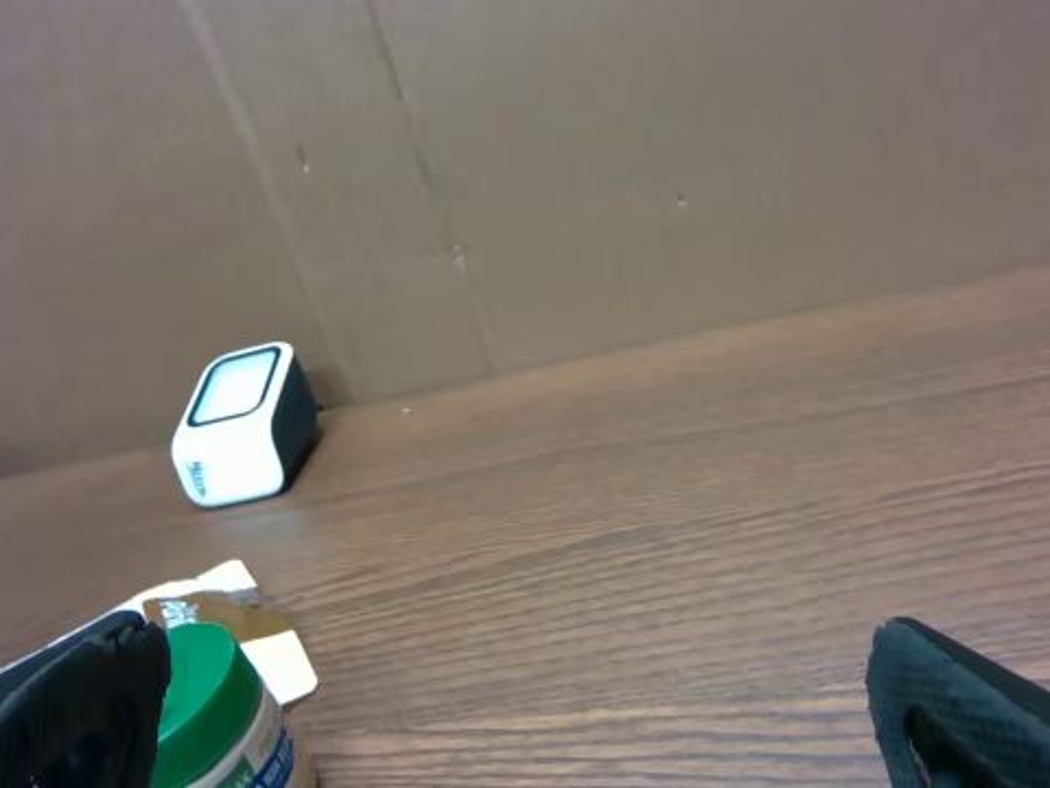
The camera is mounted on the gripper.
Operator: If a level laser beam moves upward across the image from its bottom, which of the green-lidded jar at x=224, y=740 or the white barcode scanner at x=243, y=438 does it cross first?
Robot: the green-lidded jar
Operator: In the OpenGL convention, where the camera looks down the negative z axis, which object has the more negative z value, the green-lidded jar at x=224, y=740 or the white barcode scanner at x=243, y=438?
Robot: the white barcode scanner
